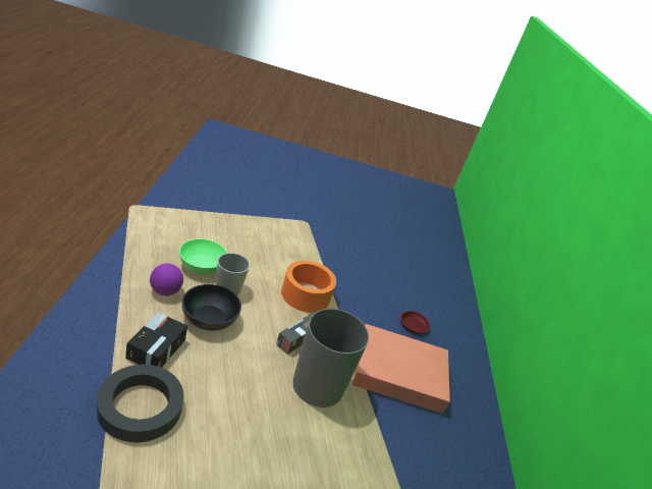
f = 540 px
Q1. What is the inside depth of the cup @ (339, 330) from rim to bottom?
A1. 12.4 cm

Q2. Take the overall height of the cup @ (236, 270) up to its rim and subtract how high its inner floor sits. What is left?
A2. 6.2 cm

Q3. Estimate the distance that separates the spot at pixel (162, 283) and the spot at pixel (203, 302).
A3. 7.8 cm

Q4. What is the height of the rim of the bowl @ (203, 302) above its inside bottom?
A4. 3.1 cm

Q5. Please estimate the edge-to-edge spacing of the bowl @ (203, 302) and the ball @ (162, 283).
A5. 2.1 cm

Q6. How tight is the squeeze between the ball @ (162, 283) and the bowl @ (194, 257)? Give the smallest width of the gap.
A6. 2.9 cm

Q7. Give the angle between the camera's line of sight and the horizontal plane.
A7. 33 deg

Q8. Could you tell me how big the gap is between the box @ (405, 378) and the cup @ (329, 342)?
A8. 1.6 cm

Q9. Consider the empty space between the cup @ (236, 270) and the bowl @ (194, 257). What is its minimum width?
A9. 0.6 cm

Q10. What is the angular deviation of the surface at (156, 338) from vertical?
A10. 90 deg

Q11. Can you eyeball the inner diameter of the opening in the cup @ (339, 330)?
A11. 9.0 cm

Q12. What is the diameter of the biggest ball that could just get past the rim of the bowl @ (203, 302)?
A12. 9.4 cm

